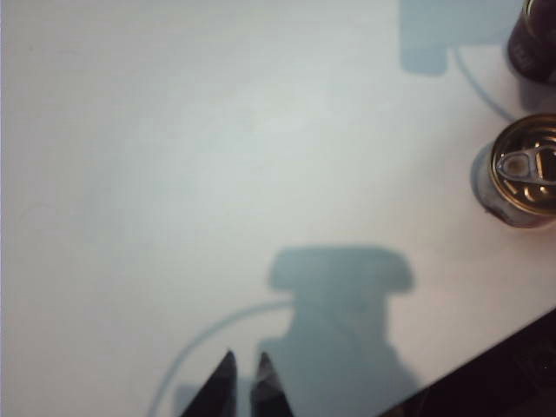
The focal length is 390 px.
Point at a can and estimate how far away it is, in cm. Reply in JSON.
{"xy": [514, 169], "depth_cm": 20.1}
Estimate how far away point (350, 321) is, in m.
0.24
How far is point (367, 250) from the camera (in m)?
0.25
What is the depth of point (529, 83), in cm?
24.3
